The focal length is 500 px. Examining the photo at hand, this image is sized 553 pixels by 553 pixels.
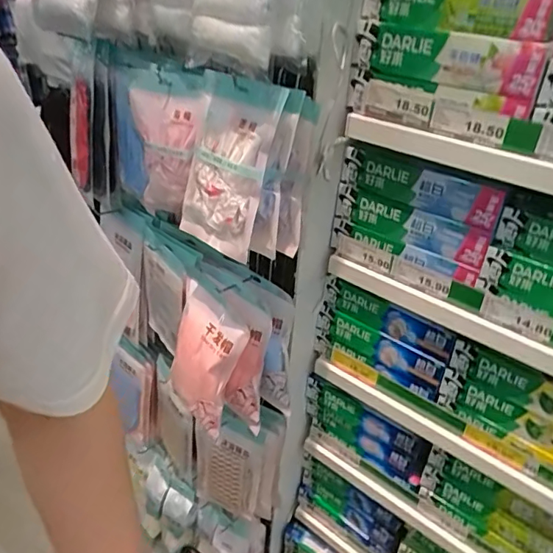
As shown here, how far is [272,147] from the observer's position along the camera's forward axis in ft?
1.889

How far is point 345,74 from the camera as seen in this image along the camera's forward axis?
2.214 ft

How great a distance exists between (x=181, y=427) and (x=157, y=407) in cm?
12.8

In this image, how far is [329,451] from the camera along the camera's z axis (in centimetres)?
100.5

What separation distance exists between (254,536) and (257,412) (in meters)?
0.447

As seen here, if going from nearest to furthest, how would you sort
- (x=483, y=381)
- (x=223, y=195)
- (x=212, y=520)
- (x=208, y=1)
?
(x=208, y=1), (x=223, y=195), (x=483, y=381), (x=212, y=520)

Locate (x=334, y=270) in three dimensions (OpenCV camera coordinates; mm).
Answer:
(92, -9, 795)

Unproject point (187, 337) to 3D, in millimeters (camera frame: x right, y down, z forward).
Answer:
(-137, 94, 765)

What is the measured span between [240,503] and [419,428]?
38.6cm

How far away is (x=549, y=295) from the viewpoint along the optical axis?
631mm

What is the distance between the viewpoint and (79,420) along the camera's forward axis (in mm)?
410

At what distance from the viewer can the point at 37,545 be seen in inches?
34.37

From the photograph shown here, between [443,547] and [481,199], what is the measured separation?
64.6 centimetres

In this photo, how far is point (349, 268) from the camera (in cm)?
77.6

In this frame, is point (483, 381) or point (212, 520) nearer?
point (483, 381)

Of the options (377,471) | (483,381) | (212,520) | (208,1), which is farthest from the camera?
(212,520)

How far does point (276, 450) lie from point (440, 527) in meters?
0.324

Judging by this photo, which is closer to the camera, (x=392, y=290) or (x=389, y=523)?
(x=392, y=290)

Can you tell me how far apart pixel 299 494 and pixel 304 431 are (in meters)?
0.222

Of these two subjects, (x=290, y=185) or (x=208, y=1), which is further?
(x=290, y=185)

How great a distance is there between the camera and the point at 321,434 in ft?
3.320

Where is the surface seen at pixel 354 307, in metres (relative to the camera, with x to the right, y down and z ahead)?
(0.131, 0.051, 0.839)

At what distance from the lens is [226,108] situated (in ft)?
1.959
